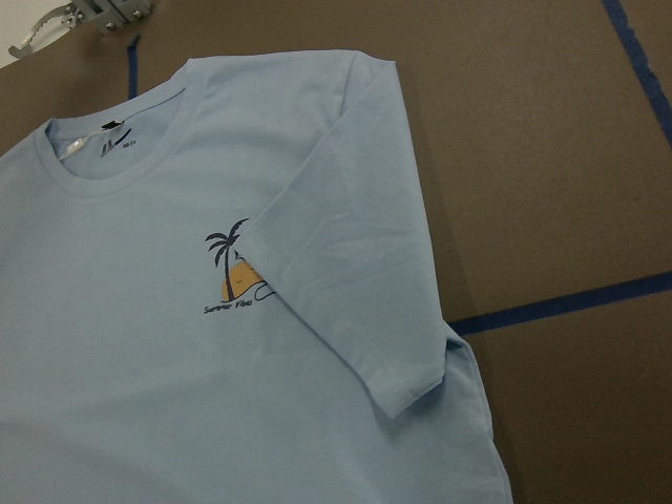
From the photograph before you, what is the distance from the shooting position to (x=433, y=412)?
28.7 cm

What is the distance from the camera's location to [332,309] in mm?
326

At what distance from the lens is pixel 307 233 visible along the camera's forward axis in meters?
0.35

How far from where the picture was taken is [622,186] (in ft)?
0.97

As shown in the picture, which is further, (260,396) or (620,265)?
(260,396)

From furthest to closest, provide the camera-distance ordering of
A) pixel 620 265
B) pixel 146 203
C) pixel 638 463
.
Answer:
pixel 146 203 → pixel 620 265 → pixel 638 463

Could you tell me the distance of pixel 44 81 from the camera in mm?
513

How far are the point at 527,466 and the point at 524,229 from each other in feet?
0.46

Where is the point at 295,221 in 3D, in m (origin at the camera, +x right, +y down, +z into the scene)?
(-0.031, -0.022, 0.359)

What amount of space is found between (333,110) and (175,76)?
0.17 metres

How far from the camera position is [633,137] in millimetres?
304

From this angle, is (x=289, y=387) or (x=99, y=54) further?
(x=99, y=54)

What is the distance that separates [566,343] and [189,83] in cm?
37.4

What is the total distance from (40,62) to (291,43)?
0.995 feet

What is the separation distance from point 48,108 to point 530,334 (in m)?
0.50

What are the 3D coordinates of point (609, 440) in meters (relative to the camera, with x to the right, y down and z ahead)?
(0.145, 0.101, 0.258)

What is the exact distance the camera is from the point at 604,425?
261 millimetres

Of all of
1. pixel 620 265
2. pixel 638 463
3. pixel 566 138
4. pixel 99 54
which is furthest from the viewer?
pixel 99 54

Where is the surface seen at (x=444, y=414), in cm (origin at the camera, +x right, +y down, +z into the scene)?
(6.3, 9.6, 28.4)

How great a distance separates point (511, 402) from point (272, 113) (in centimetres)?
28.0

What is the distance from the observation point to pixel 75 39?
1.701 feet

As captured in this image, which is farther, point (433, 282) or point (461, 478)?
point (433, 282)

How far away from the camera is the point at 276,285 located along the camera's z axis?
34.6 cm
